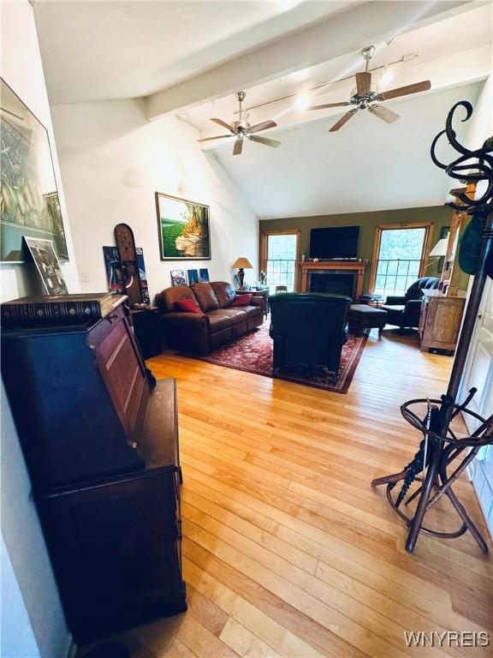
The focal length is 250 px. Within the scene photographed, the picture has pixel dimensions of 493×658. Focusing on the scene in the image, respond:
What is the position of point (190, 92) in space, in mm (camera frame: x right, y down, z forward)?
(-662, -2786, 3008)

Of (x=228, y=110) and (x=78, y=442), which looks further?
(x=228, y=110)

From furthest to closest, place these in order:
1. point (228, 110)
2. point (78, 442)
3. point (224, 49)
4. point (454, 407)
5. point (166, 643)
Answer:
point (228, 110) > point (224, 49) > point (454, 407) > point (166, 643) > point (78, 442)

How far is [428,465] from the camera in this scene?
4.35ft

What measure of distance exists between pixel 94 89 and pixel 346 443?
400 centimetres

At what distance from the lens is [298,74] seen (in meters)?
3.18

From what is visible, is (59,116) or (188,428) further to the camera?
(59,116)

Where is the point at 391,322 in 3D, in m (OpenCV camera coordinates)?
(2.69, -0.12, 4.73)

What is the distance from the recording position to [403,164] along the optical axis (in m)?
4.66

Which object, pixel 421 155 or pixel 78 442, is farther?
pixel 421 155

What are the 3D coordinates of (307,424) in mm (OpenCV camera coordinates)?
(529, 825, 2201)

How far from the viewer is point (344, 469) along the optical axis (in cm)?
172

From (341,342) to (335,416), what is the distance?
33.6 inches

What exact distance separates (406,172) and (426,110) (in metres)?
1.12

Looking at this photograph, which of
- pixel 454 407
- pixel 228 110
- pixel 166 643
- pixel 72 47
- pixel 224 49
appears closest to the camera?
pixel 166 643

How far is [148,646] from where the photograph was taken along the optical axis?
95 cm

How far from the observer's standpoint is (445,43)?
2902 millimetres

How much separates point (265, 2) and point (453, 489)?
3.47 meters

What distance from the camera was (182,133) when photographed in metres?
4.30

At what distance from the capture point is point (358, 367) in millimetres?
3303

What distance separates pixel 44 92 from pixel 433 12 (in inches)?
110

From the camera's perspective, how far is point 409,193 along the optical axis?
5.27 metres

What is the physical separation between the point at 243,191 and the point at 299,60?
3.84 metres
